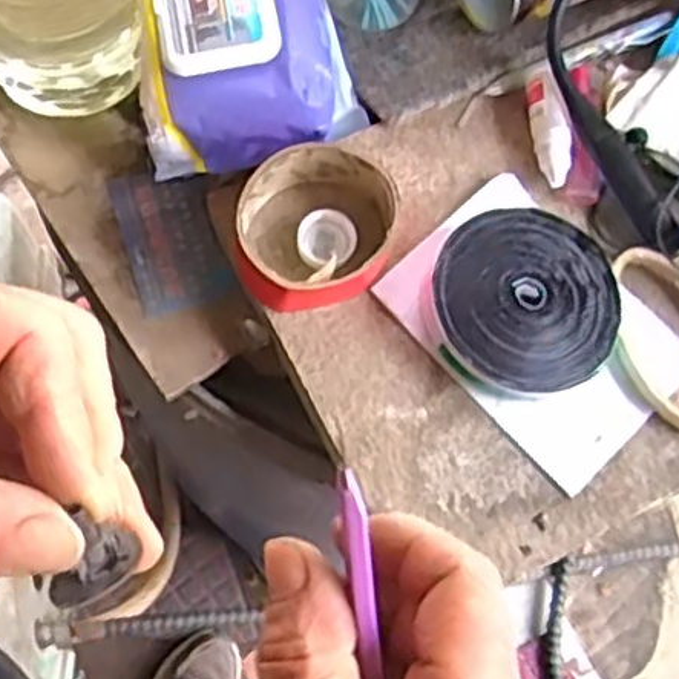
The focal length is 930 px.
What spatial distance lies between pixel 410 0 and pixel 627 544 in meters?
1.08

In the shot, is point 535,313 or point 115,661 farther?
point 115,661

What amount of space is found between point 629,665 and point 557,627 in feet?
0.44

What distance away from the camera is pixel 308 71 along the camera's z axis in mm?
482

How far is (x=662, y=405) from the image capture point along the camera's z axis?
490 mm

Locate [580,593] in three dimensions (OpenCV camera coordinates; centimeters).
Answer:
(36.5, 38.5, 142.5)

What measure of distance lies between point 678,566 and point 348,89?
1.14 m

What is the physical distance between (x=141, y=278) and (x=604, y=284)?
0.25 m

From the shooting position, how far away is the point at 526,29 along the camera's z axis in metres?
0.55

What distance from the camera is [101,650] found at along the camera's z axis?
1.32 metres

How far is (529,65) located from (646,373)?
18.7 cm

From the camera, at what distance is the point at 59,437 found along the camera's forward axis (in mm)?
220

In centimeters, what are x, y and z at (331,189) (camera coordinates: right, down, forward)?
(-0.4, -8.2, 50.5)

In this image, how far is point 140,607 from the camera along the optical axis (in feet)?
3.98

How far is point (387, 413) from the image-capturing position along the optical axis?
47.9 centimetres

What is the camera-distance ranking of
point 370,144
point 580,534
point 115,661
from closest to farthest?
1. point 580,534
2. point 370,144
3. point 115,661

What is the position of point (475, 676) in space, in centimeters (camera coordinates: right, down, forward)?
(3.3, 8.3, 23.0)

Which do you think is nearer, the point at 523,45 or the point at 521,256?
the point at 521,256

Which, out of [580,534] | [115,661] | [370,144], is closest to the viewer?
[580,534]

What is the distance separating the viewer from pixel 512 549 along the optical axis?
465mm

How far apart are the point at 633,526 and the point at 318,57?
113.4 centimetres

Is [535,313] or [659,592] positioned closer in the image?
[535,313]

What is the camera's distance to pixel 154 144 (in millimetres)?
493
